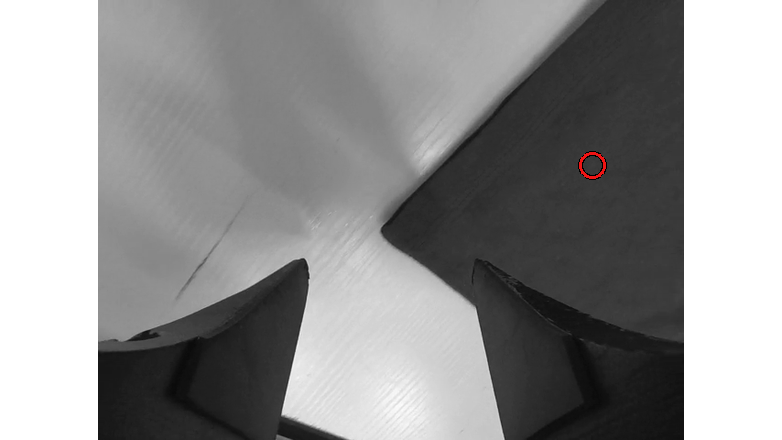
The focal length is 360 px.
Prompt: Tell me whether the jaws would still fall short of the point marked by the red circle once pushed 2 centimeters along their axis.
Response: Yes

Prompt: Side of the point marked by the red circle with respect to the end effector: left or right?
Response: Right

